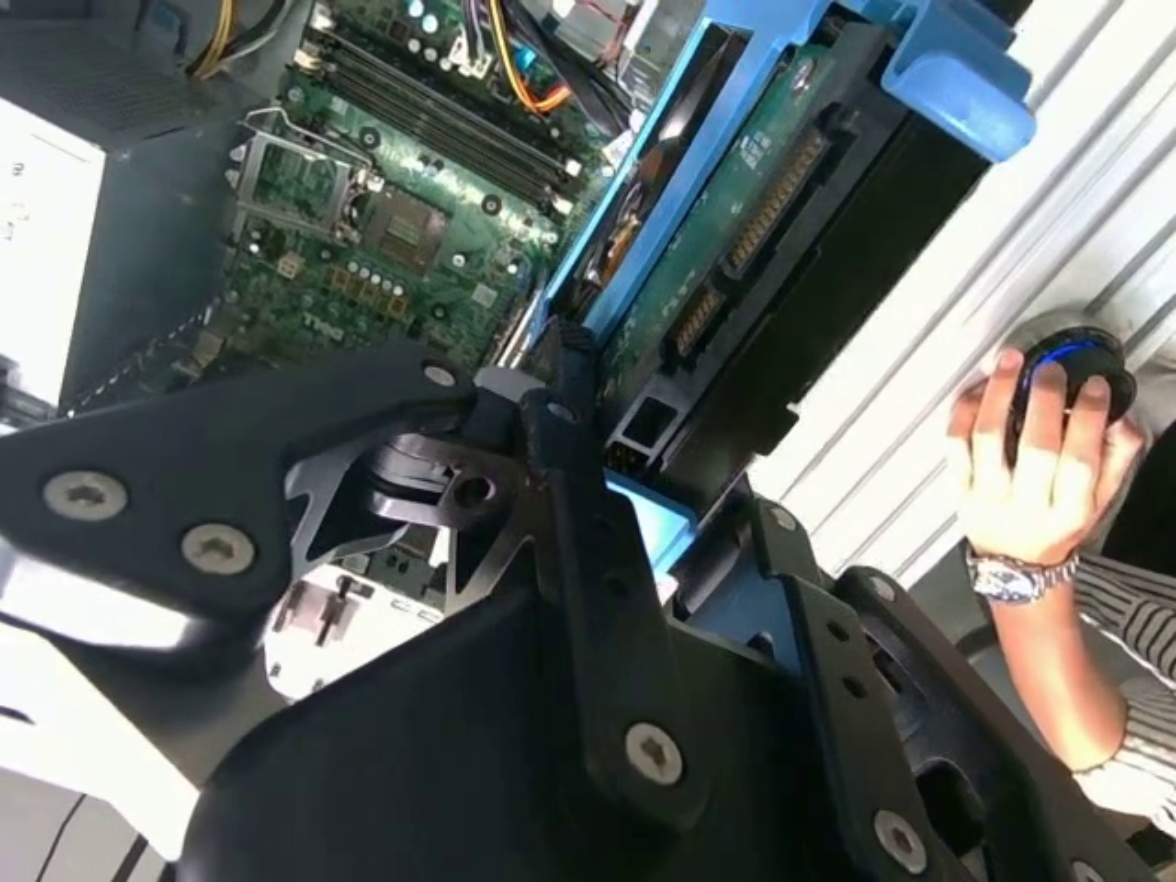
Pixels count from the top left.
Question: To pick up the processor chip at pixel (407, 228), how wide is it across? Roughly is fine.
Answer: ~4cm.

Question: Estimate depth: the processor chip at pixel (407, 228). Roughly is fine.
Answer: ~42cm.

